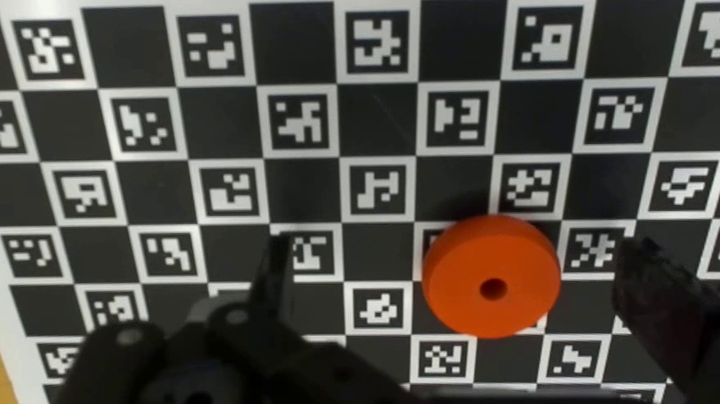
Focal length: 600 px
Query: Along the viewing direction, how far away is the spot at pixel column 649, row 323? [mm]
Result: 146mm
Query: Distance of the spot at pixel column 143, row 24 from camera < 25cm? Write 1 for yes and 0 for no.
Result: 1
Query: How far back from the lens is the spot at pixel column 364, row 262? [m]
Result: 0.173m
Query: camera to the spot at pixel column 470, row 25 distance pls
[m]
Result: 0.140m
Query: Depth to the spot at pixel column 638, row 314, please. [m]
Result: 0.151m
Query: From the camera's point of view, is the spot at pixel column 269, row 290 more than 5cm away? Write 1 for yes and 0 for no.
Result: 1
